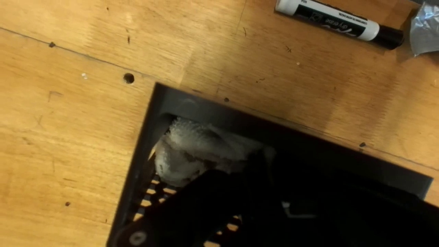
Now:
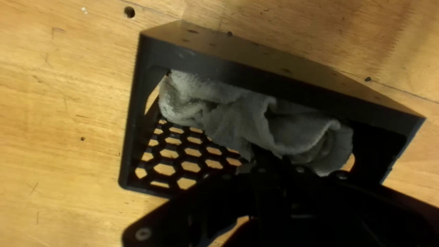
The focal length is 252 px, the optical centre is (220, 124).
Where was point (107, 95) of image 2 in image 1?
[99, 158]
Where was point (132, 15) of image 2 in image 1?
[131, 81]
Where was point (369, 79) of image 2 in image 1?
[363, 144]
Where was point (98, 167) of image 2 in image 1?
[81, 235]
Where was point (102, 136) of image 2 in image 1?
[89, 200]
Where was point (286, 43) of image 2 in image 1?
[282, 110]
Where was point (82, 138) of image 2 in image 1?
[67, 203]
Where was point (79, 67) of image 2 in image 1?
[72, 129]
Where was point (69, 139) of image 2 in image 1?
[52, 204]
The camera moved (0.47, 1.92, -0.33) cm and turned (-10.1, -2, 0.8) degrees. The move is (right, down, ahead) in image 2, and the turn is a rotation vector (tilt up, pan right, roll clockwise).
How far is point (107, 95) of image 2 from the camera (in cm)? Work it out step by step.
Same point in image 1: (99, 158)
Lens distortion: small
Without the rotation = (99, 158) rotated by (10.1, 2, -0.8) degrees = (111, 115)
Parallax in y = 115 - 95 = 20 px
Pixels from centre = 115 - 124 = -9 px
Depth = (focal length · move down - pixels from centre · move ahead) / parallax = (252 · 1.92 - (-9) · (-0.33)) / 20 = (483.84 - 2.97) / 20 = 480.87 / 20 = 24.0 cm
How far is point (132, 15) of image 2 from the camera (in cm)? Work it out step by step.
Same point in image 1: (131, 81)
Lens distortion: small
Without the rotation = (131, 81) rotated by (10.1, 2, -0.8) degrees = (136, 35)
Parallax in y = 35 - 15 = 20 px
Pixels from centre = 35 - 124 = -89 px
Depth = (focal length · move down - pixels from centre · move ahead) / parallax = (252 · 1.92 - (-89) · (-0.33)) / 20 = (483.84 - 29.37) / 20 = 454.47 / 20 = 22.7 cm
